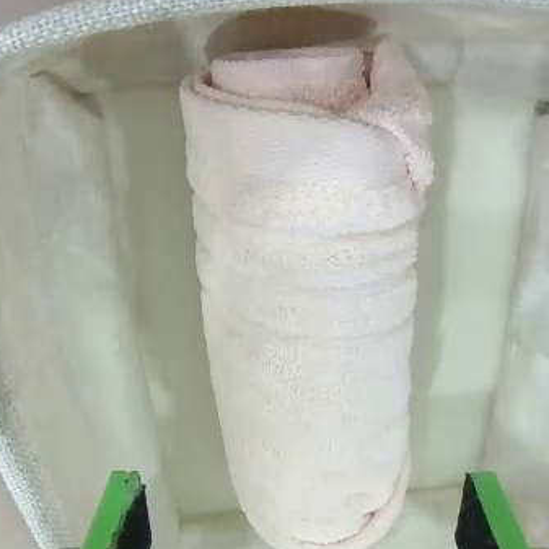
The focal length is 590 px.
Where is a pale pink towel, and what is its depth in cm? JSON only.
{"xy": [307, 303], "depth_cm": 18.1}
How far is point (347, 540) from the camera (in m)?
0.245
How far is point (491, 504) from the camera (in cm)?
12.4
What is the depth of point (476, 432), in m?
0.322
